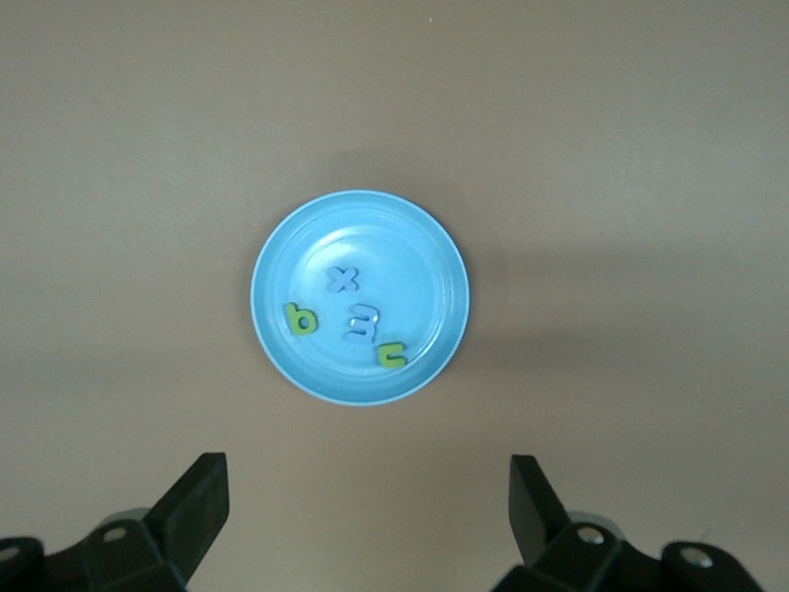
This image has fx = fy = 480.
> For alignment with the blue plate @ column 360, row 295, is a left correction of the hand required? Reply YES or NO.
YES
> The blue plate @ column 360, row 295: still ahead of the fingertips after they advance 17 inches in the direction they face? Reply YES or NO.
NO
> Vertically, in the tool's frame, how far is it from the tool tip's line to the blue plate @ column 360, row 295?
Up: 1.6 inches
